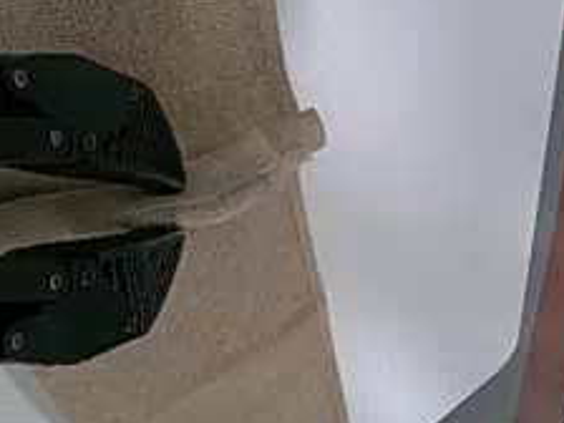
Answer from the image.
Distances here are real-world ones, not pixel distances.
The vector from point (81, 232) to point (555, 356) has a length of 375.4 cm.
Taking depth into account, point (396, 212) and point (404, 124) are 7.5 cm apart.
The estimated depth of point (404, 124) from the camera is 37.3 cm.
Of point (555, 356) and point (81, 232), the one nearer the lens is point (81, 232).
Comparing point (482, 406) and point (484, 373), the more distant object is point (482, 406).
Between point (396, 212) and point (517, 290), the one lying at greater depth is point (517, 290).
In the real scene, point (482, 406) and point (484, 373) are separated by 267.0 cm, point to point.
